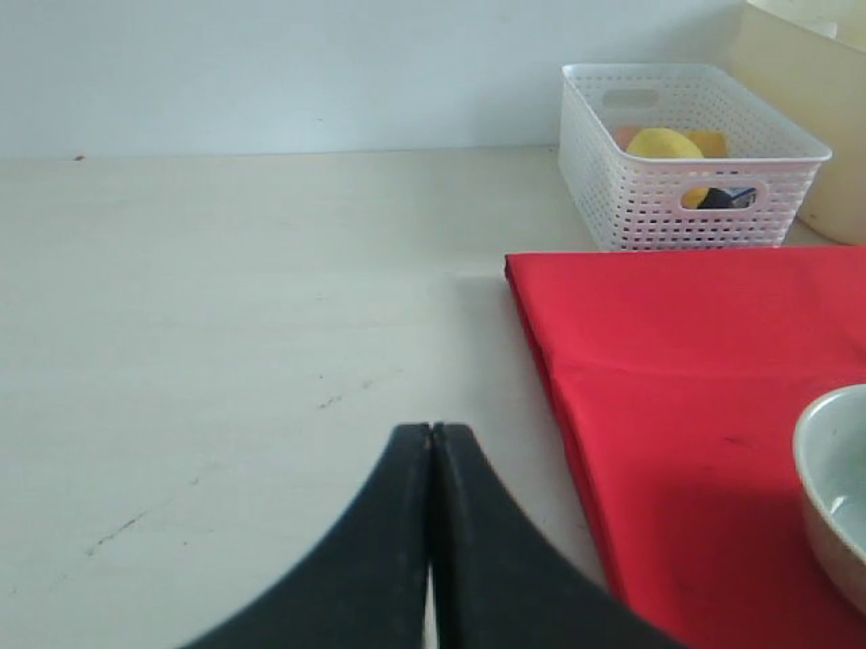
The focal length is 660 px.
Straight-line range from the fingertips to the red cloth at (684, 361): 311 millimetres.
To line the gripper up with the white perforated basket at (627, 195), it needs to move 135 millimetres to the right.
Looking down the gripper's axis, the fingertips are behind the white perforated basket by 360 millimetres.
